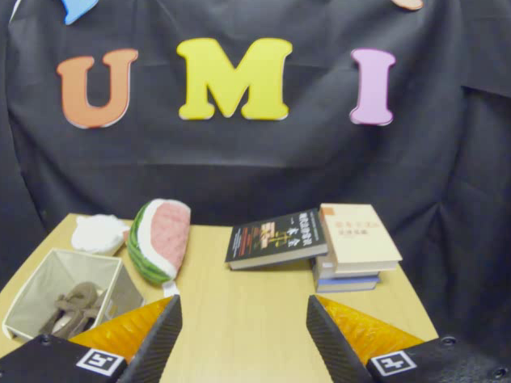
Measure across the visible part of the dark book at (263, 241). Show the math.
Actual span ~ 25.7 cm
Edge pixels: (227, 248), (324, 231)
Span in pixels = sqrt((324 - 227)**2 + (248 - 231)**2) = 98 px
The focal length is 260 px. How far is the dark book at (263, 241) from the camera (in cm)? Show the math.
Distance from the camera = focal length * actual span / span in pixels = 260 * 25.7 / 98 = 68.2 cm
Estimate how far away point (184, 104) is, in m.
0.78
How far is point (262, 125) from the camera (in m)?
0.82
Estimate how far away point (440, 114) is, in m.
0.77
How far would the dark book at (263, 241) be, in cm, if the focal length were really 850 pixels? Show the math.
Distance from the camera = focal length * actual span / span in pixels = 850 * 25.7 / 98 = 222.9 cm
